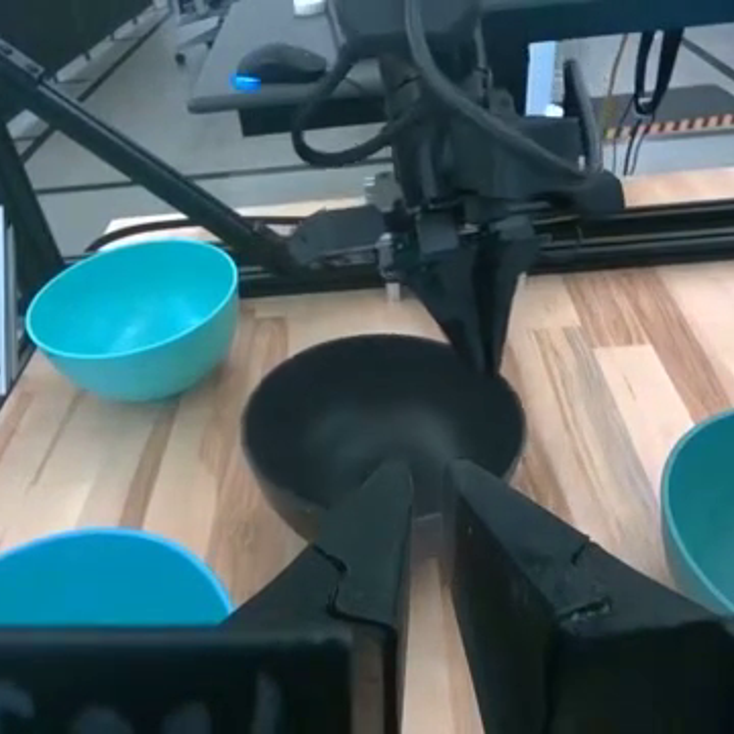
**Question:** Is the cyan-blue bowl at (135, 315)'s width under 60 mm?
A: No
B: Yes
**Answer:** A

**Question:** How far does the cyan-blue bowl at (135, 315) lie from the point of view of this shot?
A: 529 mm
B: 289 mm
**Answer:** A

